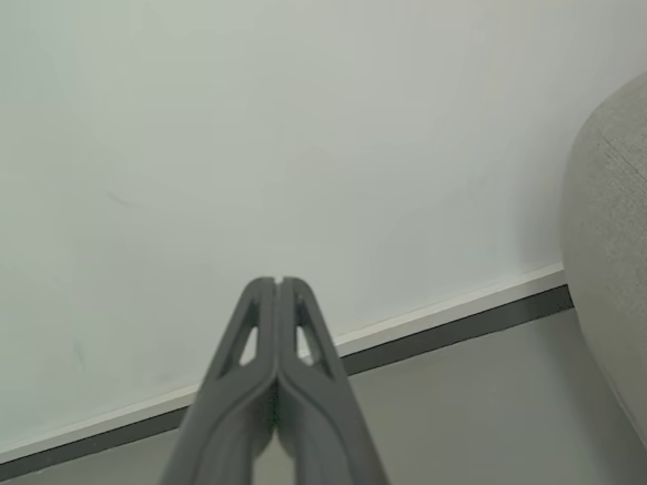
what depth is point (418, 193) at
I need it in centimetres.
59.4 centimeters.
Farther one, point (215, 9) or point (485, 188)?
Point (485, 188).
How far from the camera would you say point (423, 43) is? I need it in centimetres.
50.1 centimeters.
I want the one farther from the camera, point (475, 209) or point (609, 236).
Point (475, 209).
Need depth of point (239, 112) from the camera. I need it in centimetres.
53.0 centimeters.
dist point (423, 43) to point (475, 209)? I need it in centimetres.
19.6 centimeters.
